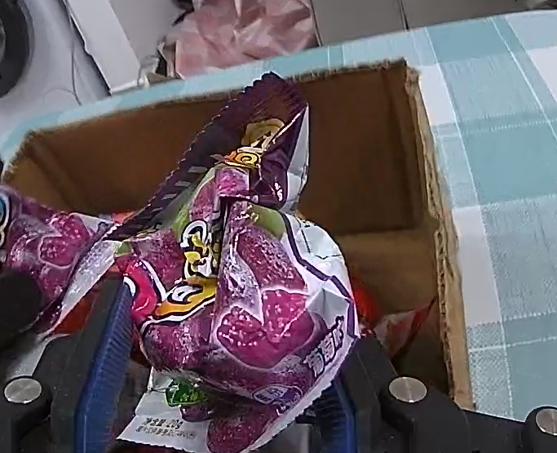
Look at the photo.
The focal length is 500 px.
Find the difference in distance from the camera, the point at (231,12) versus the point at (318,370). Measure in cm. 155.5 centimeters
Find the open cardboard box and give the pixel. (386,140)
